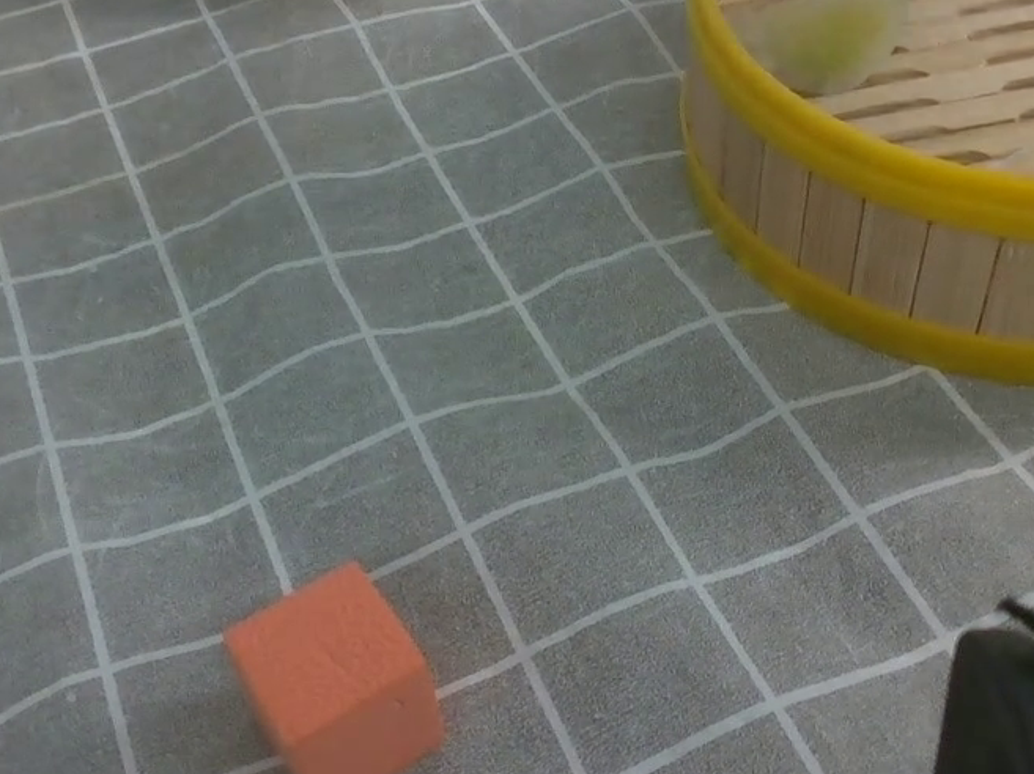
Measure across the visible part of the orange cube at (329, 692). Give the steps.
Actual size ≈ 3.7 cm
Opposite edges: (265, 731), (413, 642)
Apparent size = √((413 − 265)² + (731 − 642)²) = 173 px
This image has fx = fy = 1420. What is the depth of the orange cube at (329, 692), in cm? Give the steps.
Distance = focal length × actual size / apparent size = 1420 × 3.7 / 173 = 30.4 cm
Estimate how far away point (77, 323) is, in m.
0.45
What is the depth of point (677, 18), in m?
0.54
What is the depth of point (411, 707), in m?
0.32
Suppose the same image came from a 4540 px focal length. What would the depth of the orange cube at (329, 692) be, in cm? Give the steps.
Distance = focal length × actual size / apparent size = 4540 × 3.7 / 173 = 97.1 cm
